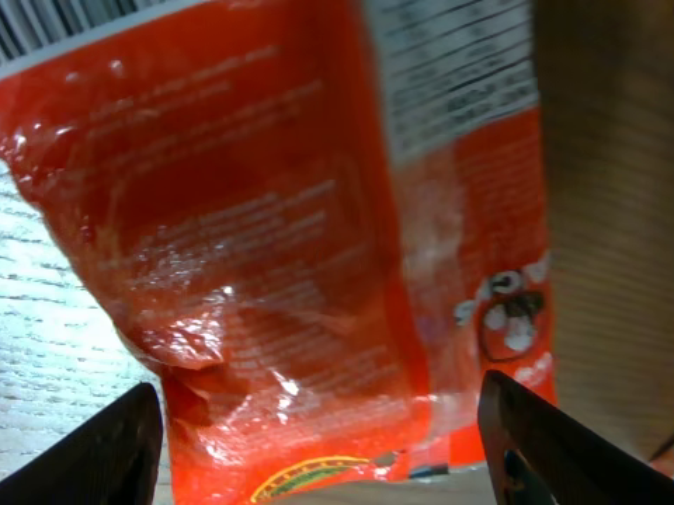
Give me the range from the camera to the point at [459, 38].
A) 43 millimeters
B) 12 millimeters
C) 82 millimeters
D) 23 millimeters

C

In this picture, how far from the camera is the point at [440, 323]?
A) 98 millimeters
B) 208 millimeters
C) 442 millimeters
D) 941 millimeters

A

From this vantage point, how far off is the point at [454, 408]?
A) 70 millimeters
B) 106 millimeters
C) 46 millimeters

B

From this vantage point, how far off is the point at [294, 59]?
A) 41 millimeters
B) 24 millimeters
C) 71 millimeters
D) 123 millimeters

C

